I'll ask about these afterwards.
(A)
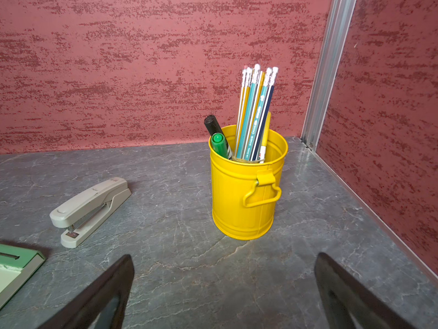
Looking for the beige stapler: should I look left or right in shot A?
left
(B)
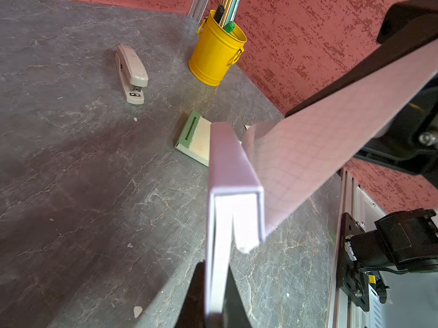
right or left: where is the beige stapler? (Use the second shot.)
left
